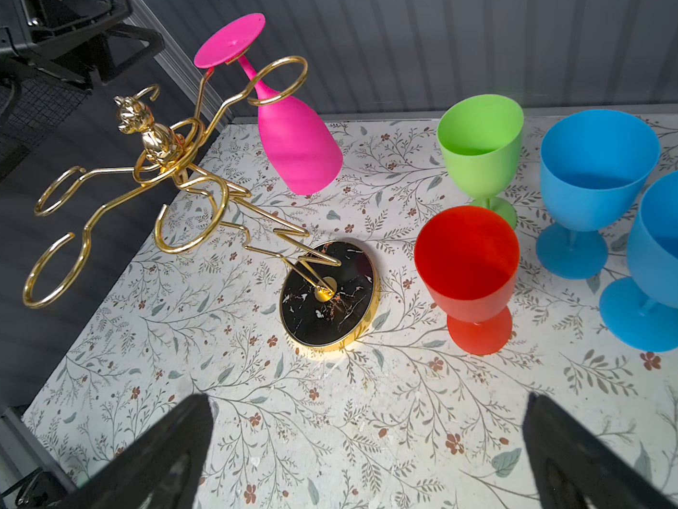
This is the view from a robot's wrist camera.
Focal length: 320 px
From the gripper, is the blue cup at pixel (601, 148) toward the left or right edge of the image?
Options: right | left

right

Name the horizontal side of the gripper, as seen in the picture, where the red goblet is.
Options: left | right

right

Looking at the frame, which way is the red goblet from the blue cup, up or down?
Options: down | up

down

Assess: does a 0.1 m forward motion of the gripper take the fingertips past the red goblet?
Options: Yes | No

No

